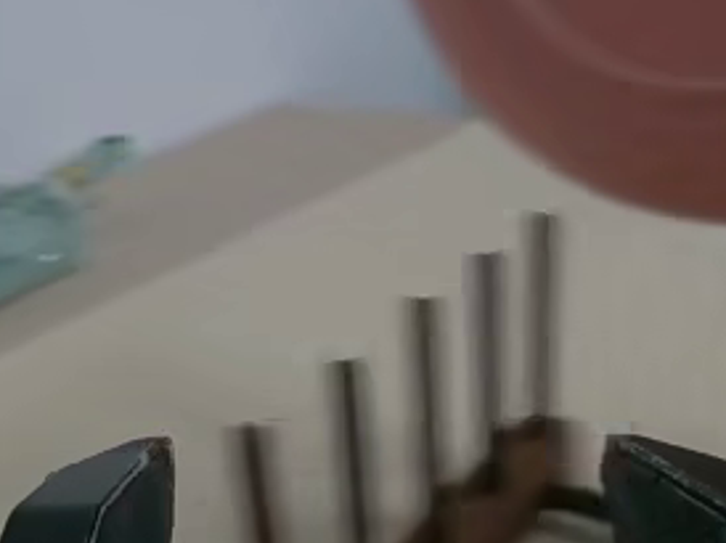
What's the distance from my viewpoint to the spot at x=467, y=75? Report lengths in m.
0.276m
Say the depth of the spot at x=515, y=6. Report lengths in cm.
26.8cm
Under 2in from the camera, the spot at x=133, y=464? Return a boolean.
False
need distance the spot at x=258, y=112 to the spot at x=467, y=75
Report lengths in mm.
615mm
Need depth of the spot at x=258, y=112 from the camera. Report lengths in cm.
87.5cm
